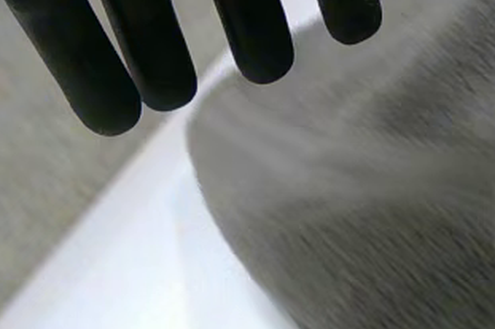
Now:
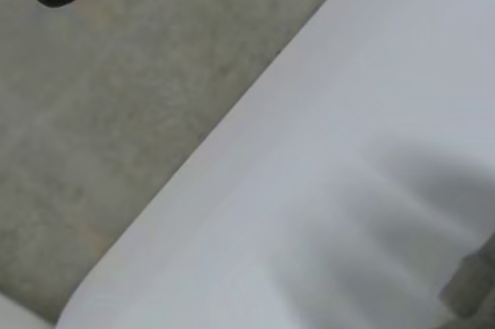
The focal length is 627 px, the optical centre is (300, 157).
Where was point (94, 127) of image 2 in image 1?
out of view
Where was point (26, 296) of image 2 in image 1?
out of view
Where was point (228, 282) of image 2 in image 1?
out of view
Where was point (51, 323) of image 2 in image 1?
out of view
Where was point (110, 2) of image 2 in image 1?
out of view
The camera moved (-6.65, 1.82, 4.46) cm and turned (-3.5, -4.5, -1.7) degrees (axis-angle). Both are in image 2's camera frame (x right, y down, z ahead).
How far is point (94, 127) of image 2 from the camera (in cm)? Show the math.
Match in image 1: out of view, so can't triangulate
Depth by eye ≈ 56.5 cm
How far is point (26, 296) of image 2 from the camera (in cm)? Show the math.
Match in image 1: out of view, so can't triangulate
Depth by eye ≈ 58.6 cm
